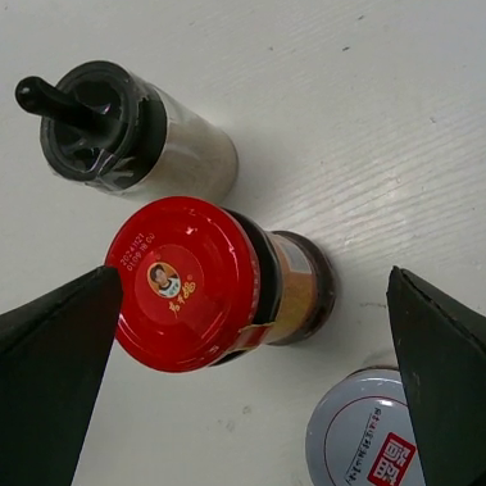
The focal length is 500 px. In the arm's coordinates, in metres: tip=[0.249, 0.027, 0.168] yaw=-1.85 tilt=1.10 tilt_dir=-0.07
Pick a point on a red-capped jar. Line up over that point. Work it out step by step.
Red-capped jar: pixel (216, 286)
Where the gripper would land: (363, 296)
Gap right in the picture ≈ -0.025 m
Gap up in the picture ≈ -0.001 m
Picture right, in the arm's axes = (cos(yaw), sin(yaw)) = (cos(-1.85), sin(-1.85)) = (-0.276, -0.961)
Picture up, in the arm's axes = (-sin(yaw), cos(yaw)) = (0.961, -0.276)
Move = gap right * picture right + gap up * picture up = -0.025 * (-0.276, -0.961) + (-0.001) * (0.961, -0.276) = (0.006, 0.024) m
Goal = tip + move = (0.249, 0.027) + (0.006, 0.024) = (0.255, 0.051) m
Length of the move = sqrt(0.006^2 + 0.024^2) = 0.025 m
Lined up already (within 0.02 m)? 0.025 >= 0.02, so no
